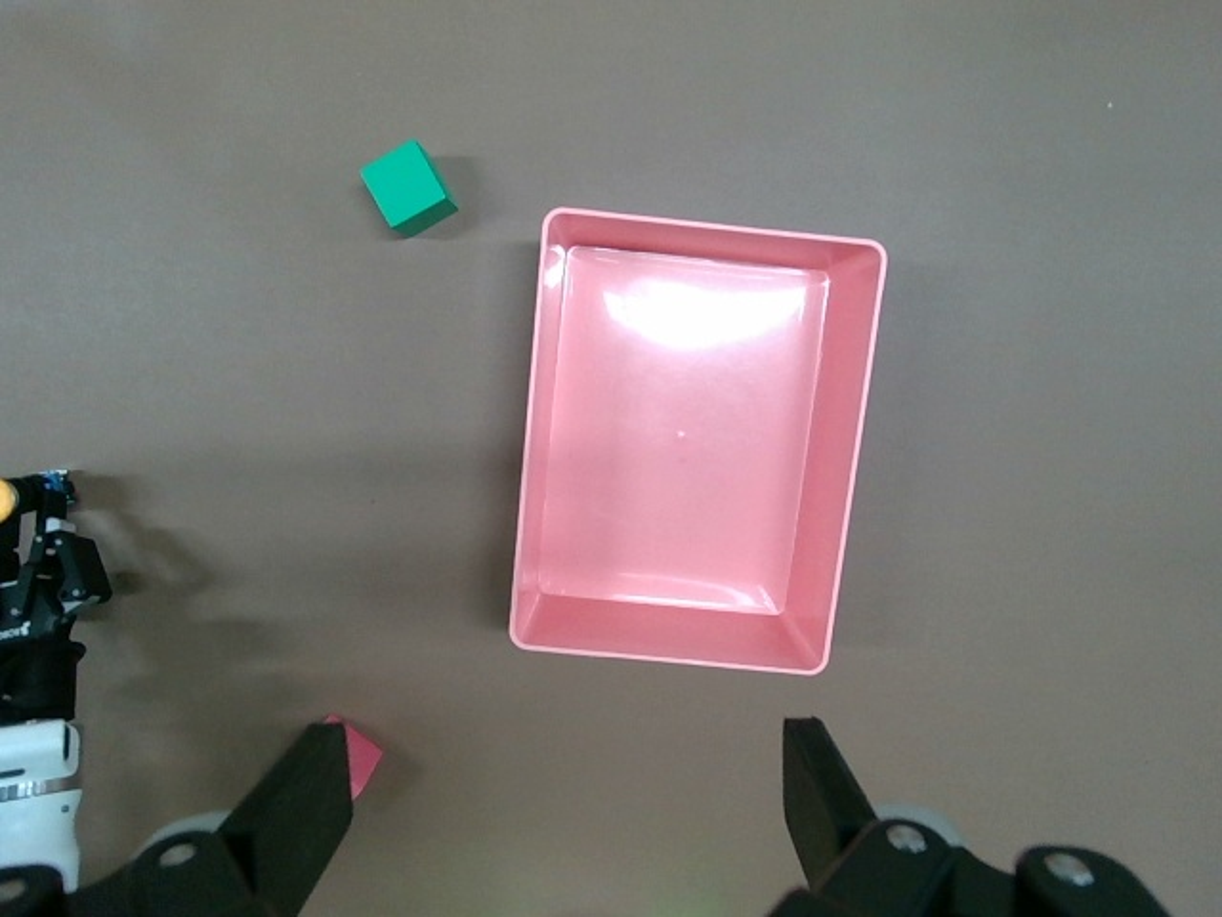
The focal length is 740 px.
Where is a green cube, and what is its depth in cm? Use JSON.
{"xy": [405, 182], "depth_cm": 55.9}
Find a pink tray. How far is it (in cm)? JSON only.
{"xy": [707, 352], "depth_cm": 62.5}
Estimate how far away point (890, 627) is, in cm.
66.5
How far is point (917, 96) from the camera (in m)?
0.594
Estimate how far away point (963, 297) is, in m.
0.619
